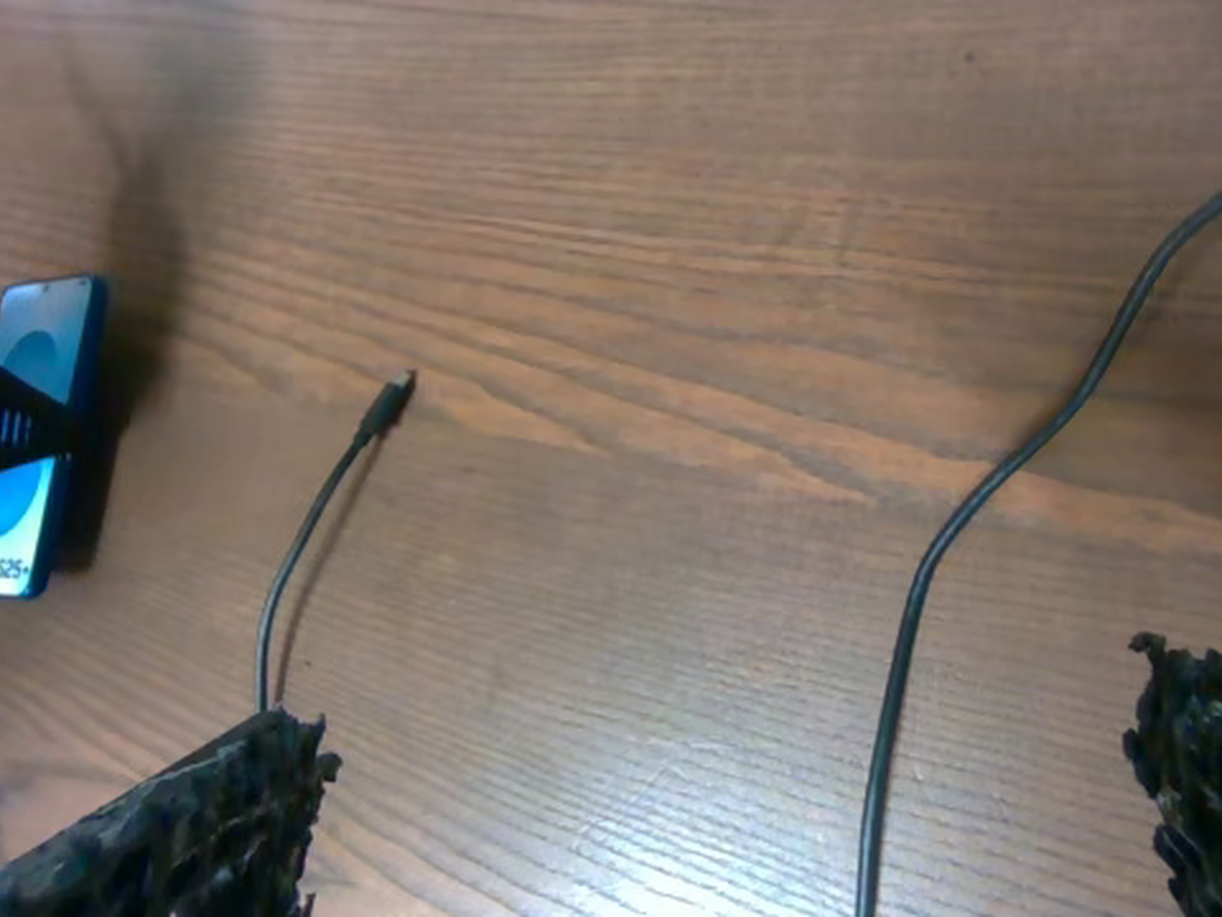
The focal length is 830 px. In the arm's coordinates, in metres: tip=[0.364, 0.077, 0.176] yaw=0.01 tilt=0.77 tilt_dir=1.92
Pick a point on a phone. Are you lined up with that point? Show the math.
Phone: at (6, 513)
Spot straight below the gripper: (871, 719)
Error right in the image: about -0.378 m
Error up in the image: about 0.082 m
Image right, in the arm's axes = (cos(yaw), sin(yaw)) = (cos(0.01), sin(0.01)) = (1.000, 0.010)
Image up, in the arm's axes = (-sin(yaw), cos(yaw)) = (-0.010, 1.000)
Move = error right * image right + error up * image up = -0.378 * (1.000, 0.010) + 0.082 * (-0.010, 1.000) = (-0.379, 0.078) m
Goal = tip + move = (0.364, 0.077) + (-0.379, 0.078) = (-0.015, 0.155) m
Distance to move = sqrt((-0.379)^2 + 0.078^2) = 0.387 m
Lined up (within 0.02 m)? 0.387 >= 0.02, so no
